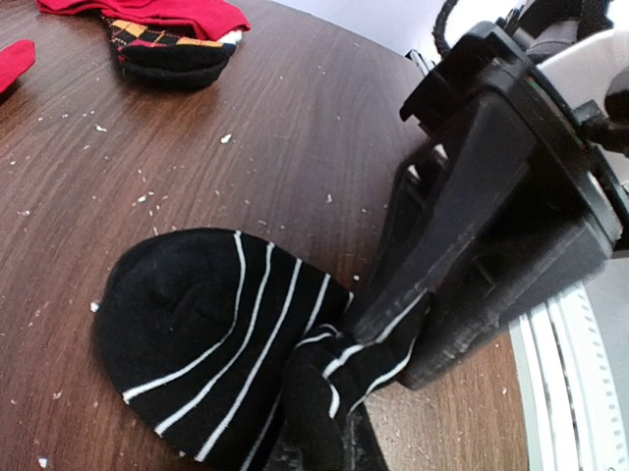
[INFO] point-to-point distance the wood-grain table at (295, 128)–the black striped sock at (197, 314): 13.7 centimetres
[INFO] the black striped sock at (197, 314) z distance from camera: 10.0 centimetres
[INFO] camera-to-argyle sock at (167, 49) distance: 14.7 centimetres
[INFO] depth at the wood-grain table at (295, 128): 19.6 centimetres
